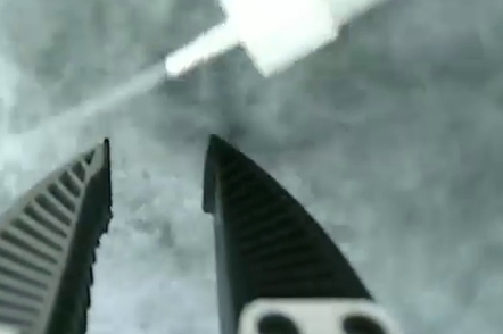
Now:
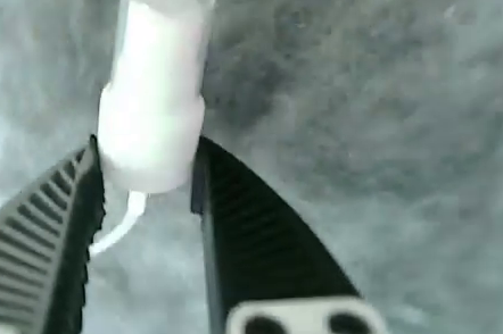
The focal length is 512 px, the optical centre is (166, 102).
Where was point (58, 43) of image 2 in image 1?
out of view
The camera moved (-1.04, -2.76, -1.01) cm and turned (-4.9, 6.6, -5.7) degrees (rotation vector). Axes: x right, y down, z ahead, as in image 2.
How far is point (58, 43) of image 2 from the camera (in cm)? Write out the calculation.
Same point in image 1: out of view, so can't triangulate
Estimated depth ≈ 12.1 cm
